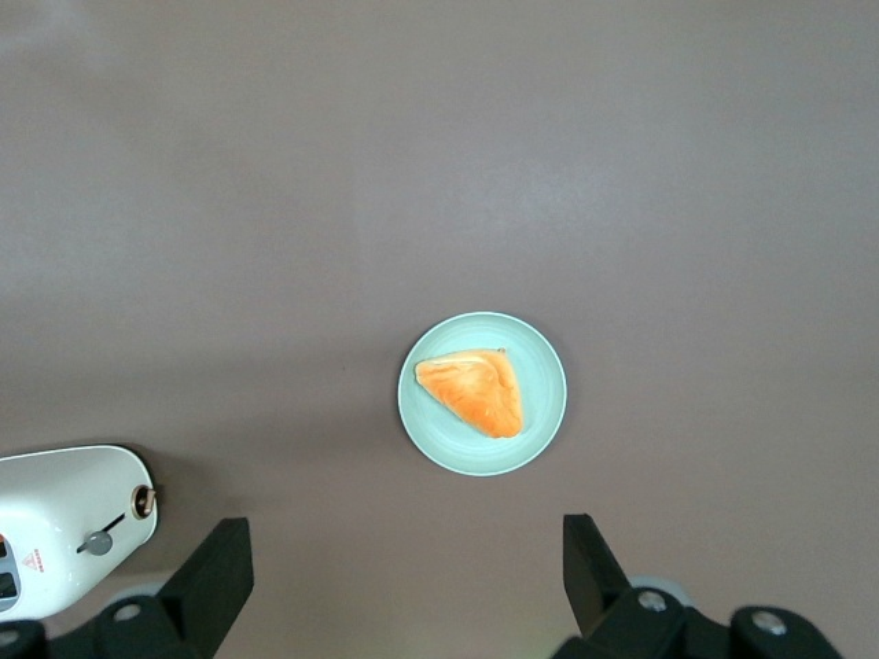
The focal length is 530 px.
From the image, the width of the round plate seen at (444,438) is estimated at 7.9 inches.
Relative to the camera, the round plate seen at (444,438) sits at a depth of 25.4 inches.
